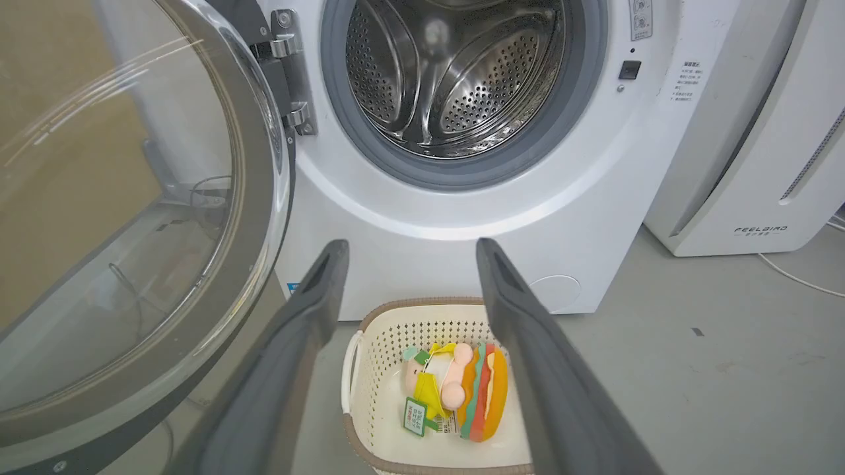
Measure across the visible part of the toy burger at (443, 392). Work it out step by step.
Actual size: about 15.2 cm
Edge pixels: (408, 392), (506, 392)
Size in pixels = 506 - 408 = 98 px
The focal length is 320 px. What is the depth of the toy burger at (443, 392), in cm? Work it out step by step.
Depth = focal length * actual size / size in pixels = 320 * 15.2 / 98 = 49.6 cm
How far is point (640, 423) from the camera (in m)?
0.503
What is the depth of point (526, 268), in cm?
55.8
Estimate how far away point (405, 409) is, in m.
0.491
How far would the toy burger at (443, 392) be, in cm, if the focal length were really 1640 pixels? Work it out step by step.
Depth = focal length * actual size / size in pixels = 1640 * 15.2 / 98 = 254.4 cm
